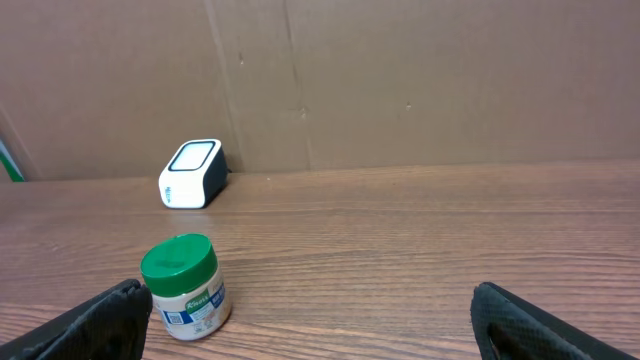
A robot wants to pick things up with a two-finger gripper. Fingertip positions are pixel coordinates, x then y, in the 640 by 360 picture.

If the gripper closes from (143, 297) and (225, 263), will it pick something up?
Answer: Yes

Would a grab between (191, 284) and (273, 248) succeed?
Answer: No

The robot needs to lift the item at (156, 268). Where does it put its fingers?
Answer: [[139, 299], [227, 260]]

